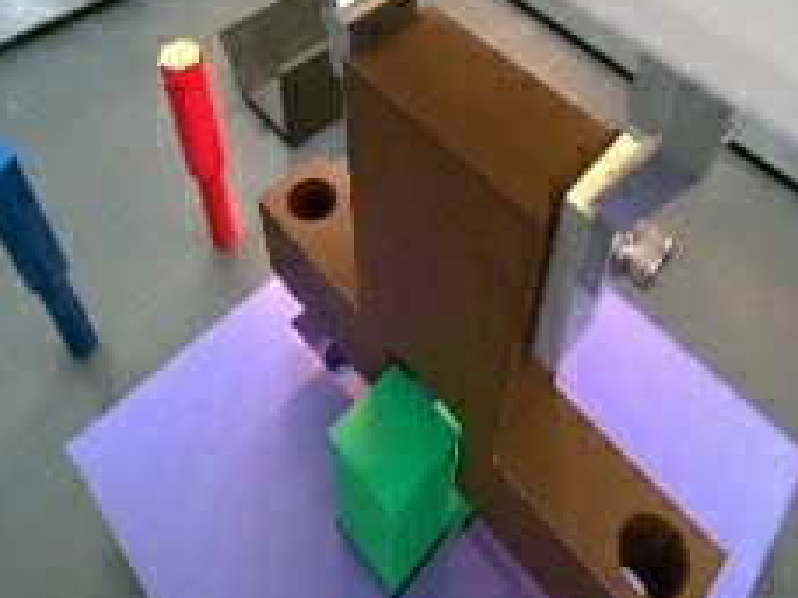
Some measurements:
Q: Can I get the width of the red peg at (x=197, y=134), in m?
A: I'd put it at 0.020 m.
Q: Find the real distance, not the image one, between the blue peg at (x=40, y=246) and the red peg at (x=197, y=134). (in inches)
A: Roughly 3.5 in in a straight line.
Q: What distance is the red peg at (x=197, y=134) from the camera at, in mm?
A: That's 301 mm.
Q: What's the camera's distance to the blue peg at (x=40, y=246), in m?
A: The camera is 0.261 m from the blue peg at (x=40, y=246).
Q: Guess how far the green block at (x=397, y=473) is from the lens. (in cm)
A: Looks like 16.9 cm.
